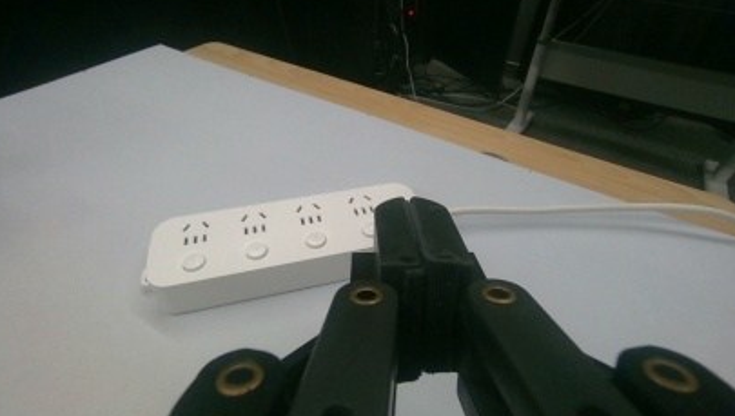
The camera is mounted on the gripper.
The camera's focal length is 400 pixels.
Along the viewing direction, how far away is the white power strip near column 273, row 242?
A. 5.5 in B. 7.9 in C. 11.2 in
C
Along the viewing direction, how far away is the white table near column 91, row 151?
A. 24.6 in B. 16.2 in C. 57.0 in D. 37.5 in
B
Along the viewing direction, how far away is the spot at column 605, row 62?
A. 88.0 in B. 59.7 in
B
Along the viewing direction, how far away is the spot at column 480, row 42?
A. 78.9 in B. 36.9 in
A
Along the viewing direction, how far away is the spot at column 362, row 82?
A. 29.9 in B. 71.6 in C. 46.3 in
B
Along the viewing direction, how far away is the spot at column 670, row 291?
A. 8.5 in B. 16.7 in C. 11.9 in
C
